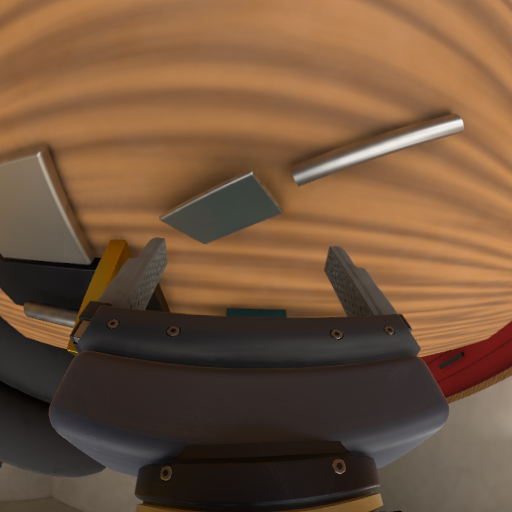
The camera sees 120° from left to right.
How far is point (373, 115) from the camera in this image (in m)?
0.14

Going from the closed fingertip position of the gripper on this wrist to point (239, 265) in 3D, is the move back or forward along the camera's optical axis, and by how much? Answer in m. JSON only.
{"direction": "forward", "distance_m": 0.088}

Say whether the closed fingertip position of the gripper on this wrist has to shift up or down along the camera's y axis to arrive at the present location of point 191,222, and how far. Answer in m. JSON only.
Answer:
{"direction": "up", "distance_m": 0.025}

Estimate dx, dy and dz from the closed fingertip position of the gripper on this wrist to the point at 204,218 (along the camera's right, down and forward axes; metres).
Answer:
(-0.033, -0.027, 0.017)

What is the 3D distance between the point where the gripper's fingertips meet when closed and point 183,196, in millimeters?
74

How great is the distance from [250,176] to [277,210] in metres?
0.05

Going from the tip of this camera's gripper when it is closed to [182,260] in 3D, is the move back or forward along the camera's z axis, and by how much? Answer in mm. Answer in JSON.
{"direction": "forward", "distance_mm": 81}

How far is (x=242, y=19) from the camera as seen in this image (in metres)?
0.09

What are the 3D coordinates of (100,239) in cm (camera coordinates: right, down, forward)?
(-16.1, -1.7, 21.8)

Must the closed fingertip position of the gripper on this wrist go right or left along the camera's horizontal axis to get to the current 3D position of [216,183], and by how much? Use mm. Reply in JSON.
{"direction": "left", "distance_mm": 24}

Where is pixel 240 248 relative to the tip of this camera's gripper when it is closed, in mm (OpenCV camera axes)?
(-9, -6, 69)

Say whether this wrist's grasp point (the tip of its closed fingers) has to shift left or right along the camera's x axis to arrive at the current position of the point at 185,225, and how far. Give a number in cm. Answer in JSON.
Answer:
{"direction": "left", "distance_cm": 4.9}

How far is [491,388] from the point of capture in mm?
1466

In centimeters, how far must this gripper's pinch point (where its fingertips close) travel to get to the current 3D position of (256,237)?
6.1

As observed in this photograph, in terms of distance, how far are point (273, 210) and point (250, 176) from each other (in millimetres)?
47

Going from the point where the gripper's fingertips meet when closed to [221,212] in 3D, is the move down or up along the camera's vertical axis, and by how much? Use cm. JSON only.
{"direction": "up", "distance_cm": 3.1}

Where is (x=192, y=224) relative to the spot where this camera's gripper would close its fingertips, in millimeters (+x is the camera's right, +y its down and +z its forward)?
(-44, -24, 21)

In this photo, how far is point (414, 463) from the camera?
218.3 cm

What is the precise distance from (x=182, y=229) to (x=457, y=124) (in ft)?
0.75

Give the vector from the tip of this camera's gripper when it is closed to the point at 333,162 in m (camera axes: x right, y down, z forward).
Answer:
(0.057, -0.061, -0.014)
